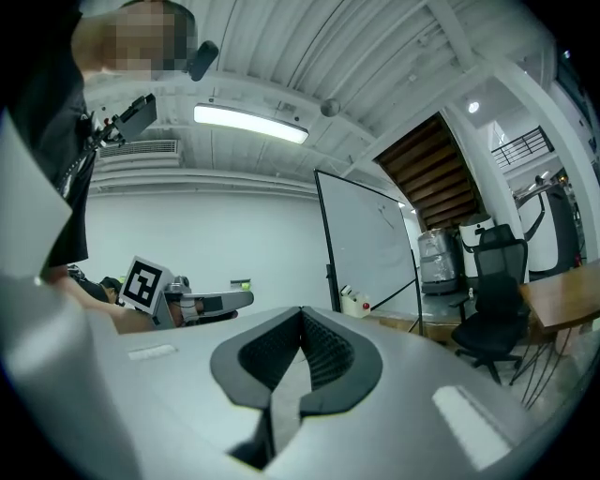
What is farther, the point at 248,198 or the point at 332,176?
the point at 248,198

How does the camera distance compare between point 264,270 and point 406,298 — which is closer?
point 264,270

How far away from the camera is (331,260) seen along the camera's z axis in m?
0.689

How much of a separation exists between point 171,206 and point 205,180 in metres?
0.796

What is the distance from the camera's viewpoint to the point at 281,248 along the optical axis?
2399 millimetres

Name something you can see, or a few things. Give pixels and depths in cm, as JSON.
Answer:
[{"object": "whiteboard", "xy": [369, 246], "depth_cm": 88.5}]

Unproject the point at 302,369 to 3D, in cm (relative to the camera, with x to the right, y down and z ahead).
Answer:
(0.5, 142.7, 121.6)

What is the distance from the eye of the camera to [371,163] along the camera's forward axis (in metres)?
2.048

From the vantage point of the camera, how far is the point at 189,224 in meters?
1.866

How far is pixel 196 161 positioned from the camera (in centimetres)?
175.1

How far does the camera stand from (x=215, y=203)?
2.119 m

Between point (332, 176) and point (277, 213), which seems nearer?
point (332, 176)

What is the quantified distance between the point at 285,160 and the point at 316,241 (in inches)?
61.82

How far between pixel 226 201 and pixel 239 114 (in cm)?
150.6

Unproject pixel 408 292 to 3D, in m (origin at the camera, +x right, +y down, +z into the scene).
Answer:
(2.276, 1.161, 2.509)

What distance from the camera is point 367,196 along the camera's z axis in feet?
3.424

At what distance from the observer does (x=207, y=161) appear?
5.960 ft

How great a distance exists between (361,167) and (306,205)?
129.5cm
